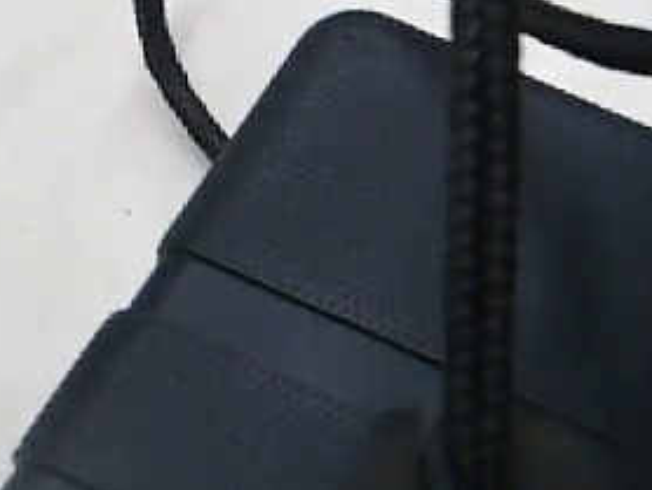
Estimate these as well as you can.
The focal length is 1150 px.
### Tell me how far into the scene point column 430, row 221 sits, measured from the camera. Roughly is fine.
~183mm.

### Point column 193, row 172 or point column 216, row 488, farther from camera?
Point column 193, row 172.

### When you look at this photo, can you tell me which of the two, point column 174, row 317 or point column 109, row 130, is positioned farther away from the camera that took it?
Point column 109, row 130.

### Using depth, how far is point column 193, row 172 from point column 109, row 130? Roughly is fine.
~22mm.

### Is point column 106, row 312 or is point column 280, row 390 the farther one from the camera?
Point column 106, row 312.

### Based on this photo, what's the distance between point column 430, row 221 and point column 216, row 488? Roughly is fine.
~53mm.

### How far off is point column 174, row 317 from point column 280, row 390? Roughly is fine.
~20mm.

